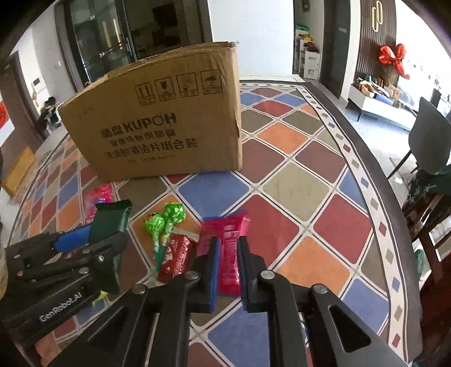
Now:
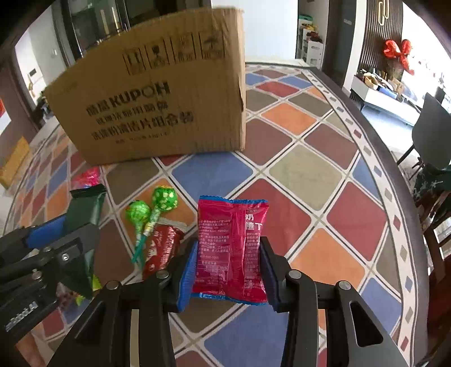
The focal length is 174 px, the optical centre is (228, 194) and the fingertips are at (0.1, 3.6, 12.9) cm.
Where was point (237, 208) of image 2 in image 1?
[235, 220]
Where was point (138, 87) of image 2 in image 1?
[149, 116]
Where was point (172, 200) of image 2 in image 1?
[182, 213]
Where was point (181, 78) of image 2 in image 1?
[186, 111]
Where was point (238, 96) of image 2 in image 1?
[234, 125]
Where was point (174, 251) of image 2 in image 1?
[187, 256]
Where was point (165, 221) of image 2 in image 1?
[180, 231]
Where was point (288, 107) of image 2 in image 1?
[282, 126]
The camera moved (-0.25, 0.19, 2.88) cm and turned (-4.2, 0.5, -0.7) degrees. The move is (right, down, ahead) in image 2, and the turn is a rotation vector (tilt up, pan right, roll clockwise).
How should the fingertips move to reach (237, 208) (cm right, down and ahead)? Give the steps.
Same point in image 1: (235, 220)
Lens distortion: small
Corrected for the turn = (235, 220) rotated by (4.2, -0.5, 0.7) degrees = (233, 207)
Parallax in x = 233 − 237 = -4 px, too small to triangulate
Estimated depth ≈ 11.5 cm
Right of the camera = (x − centre x) × depth / focal length = (237 − 228) × 11.5 / 174 = 0.6 cm
Down from the camera = (y − centre y) × depth / focal length = (208 − 194) × 11.5 / 174 = 0.9 cm
Offset = (right, down, depth) − fingertips = (0.6, 0.9, 11.5) − (0.1, 3.6, 12.9) = (0.5, -2.7, -1.4) cm
Between the fingers? no
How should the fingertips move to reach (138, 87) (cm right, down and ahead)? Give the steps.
Same point in image 1: (149, 116)
Lens distortion: too large to triangulate
Estimated depth ≈ 11.3 cm
Right of the camera ≈ -7.6 cm
Down from the camera ≈ -9.1 cm
Offset = (right, down, depth) − fingertips = (-7.6, -9.1, 11.3) − (0.1, 3.6, 12.9) = (-7.7, -12.7, -1.6) cm
Between the fingers? no
